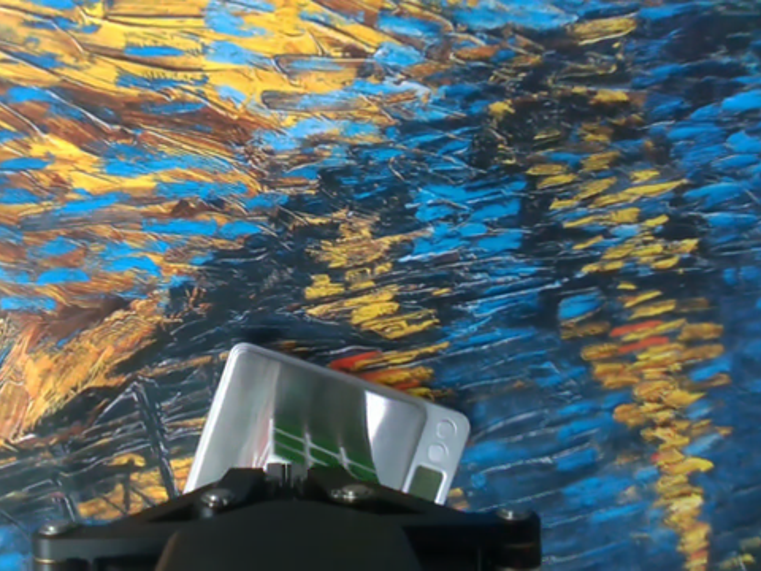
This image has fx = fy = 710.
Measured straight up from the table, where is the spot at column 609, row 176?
0.000 metres.
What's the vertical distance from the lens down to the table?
0.359 metres.
